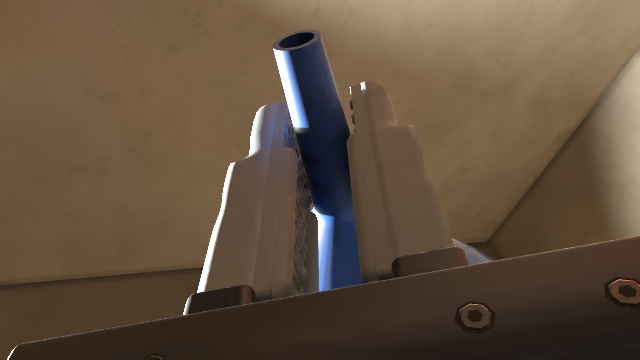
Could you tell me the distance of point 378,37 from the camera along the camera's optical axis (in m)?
1.714

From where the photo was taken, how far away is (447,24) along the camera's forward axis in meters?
1.807

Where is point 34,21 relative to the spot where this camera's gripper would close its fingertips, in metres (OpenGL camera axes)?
(-0.728, 0.387, -1.077)

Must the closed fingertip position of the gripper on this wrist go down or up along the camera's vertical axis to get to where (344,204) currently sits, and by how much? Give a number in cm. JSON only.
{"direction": "down", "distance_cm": 2.2}

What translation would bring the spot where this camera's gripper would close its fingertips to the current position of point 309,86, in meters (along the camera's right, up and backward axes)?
(-0.005, 0.007, 0.035)

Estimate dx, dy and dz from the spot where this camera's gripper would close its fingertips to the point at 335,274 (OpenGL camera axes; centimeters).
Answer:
(0.2, -4.3, 1.1)

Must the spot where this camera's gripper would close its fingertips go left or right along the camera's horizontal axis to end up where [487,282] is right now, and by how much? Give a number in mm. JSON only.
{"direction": "right", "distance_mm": 19}

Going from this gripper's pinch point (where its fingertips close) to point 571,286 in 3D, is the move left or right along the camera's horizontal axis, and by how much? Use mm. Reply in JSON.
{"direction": "right", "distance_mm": 28}

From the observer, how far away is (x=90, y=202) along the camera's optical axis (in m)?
1.674

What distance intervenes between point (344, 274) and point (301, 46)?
0.217 feet

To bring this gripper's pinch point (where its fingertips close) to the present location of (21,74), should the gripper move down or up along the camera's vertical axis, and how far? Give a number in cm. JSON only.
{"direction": "up", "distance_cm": 26.8}

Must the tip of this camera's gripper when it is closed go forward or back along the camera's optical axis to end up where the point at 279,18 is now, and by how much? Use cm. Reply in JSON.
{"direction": "forward", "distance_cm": 135.4}

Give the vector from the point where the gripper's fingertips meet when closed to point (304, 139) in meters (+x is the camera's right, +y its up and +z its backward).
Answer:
(-0.007, -0.005, 0.025)

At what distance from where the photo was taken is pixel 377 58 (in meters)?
1.776

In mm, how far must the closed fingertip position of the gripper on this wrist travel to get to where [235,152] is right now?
1674

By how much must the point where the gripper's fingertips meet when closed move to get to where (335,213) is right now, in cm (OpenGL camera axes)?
(0.2, -2.5, 1.3)

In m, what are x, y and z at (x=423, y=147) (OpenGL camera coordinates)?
(0.480, 0.151, -2.244)

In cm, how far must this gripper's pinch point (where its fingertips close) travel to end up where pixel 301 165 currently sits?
1.7
